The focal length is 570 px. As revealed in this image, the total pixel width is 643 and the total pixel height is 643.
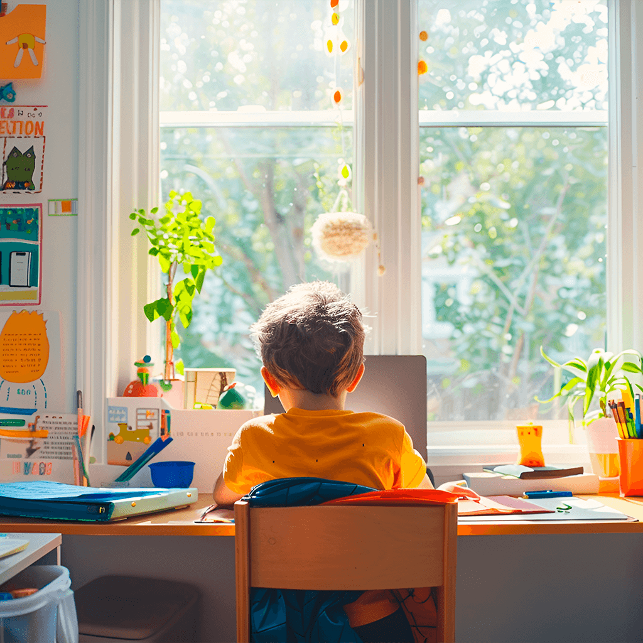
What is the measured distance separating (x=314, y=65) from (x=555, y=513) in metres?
1.51

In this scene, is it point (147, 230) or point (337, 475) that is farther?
point (147, 230)

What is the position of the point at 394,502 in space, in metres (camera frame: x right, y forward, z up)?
(0.11, 0.88, -0.28)

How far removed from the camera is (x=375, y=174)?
1.82 meters

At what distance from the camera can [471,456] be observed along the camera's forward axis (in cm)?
177

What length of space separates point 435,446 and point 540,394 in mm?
394

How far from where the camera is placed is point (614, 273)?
1.88 meters

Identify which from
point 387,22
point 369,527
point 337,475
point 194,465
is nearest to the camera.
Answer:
point 369,527

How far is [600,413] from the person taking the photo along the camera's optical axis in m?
1.68

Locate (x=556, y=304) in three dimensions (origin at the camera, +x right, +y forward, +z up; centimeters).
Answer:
(78, 189, 6)

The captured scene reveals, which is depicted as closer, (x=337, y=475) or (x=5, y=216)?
(x=337, y=475)

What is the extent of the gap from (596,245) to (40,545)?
180 cm

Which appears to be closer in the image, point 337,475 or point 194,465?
point 337,475

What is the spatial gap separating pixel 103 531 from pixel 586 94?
6.35 ft

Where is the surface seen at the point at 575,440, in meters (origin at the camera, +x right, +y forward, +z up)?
(0.81, 1.81, -0.38)

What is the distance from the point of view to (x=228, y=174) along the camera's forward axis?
187 centimetres

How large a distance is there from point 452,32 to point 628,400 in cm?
128

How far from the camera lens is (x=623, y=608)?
173 centimetres

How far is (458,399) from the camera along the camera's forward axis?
1870 millimetres

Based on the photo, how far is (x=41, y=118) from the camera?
5.58 feet

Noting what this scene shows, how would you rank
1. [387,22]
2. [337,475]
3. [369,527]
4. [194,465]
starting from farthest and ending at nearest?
[387,22] → [194,465] → [337,475] → [369,527]

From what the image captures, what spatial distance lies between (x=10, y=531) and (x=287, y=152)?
1.32 meters

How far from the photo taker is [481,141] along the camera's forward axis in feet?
6.16
